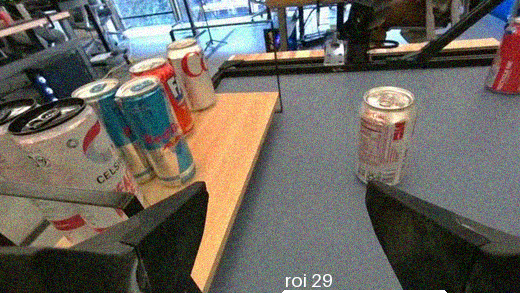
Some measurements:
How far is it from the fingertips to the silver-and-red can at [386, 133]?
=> 23.8 centimetres, roughly.
